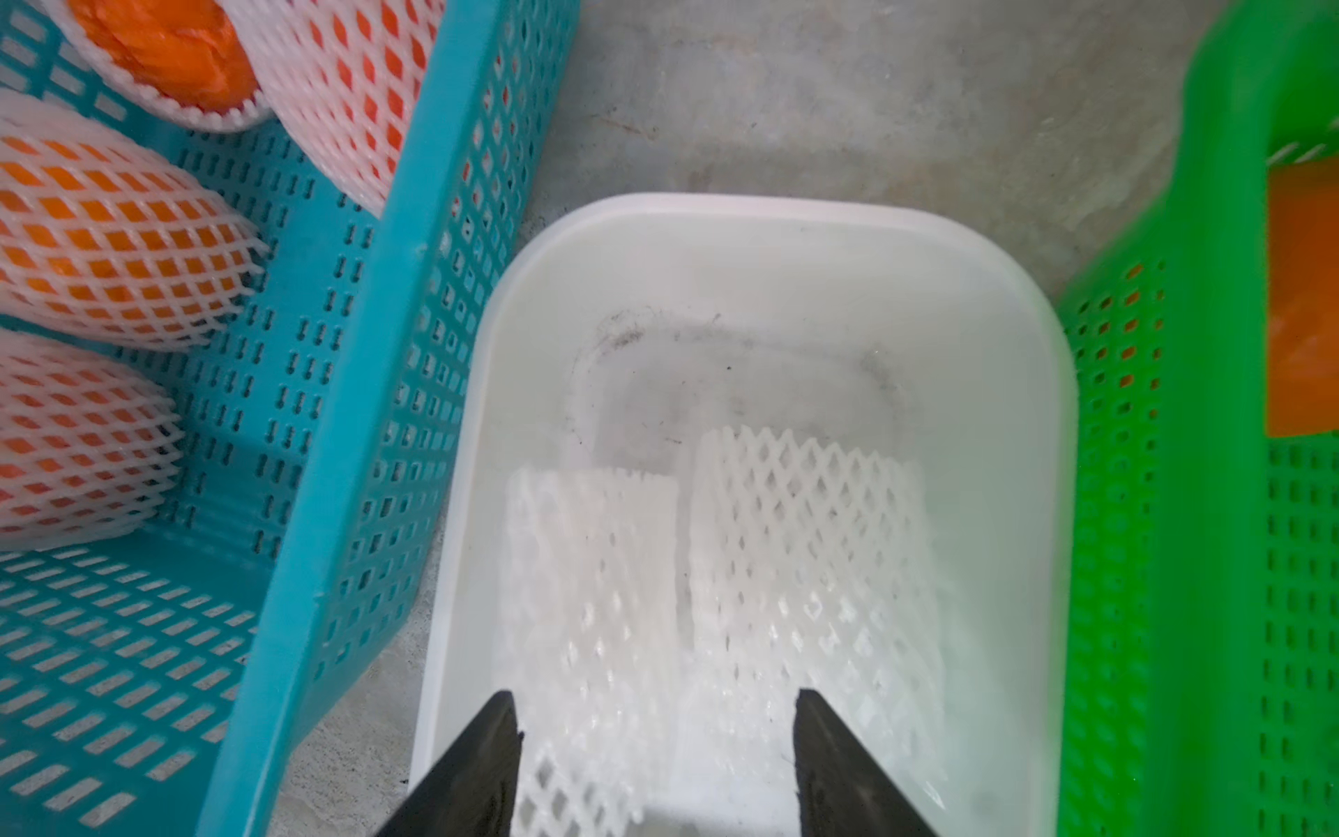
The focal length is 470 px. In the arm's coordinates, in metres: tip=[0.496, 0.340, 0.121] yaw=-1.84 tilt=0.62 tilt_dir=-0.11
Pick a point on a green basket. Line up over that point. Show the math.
Green basket: pixel (1201, 675)
Where the gripper would land: (677, 617)
Gap right in the image ~ 0.105 m
Gap up in the image ~ 0.010 m (measured parallel to the ground, though from here the point appears below the landing spot)
Image right, in the arm's axes = (cos(yaw), sin(yaw)) = (cos(-1.84), sin(-1.84)) = (-0.266, -0.964)
Image up, in the arm's axes = (-sin(yaw), cos(yaw)) = (0.964, -0.266)
Move = gap right * image right + gap up * image up = 0.105 * (-0.266, -0.964) + 0.010 * (0.964, -0.266) = (-0.018, -0.104) m
Target = tip + move = (0.496, 0.340) + (-0.018, -0.104) = (0.478, 0.236) m
Length of the move = sqrt((-0.018)**2 + (-0.104)**2) = 0.106 m
Lined up before the move (within 0.02 m)? 0.106 >= 0.02, so no
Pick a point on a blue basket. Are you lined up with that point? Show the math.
Blue basket: pixel (164, 692)
Where the gripper would land: (677, 617)
Gap right in the image ~ -0.157 m
Gap up in the image ~ -0.014 m
Image right, in the arm's axes = (cos(yaw), sin(yaw)) = (cos(-1.84), sin(-1.84)) = (-0.266, -0.964)
Image up, in the arm's axes = (-sin(yaw), cos(yaw)) = (0.964, -0.266)
Move = gap right * image right + gap up * image up = -0.157 * (-0.266, -0.964) + (-0.014) * (0.964, -0.266) = (0.028, 0.155) m
Target = tip + move = (0.496, 0.340) + (0.028, 0.155) = (0.524, 0.495) m
Length of the move = sqrt(0.028**2 + 0.155**2) = 0.158 m
Lined up (within 0.02 m)? 0.158 >= 0.02, so no
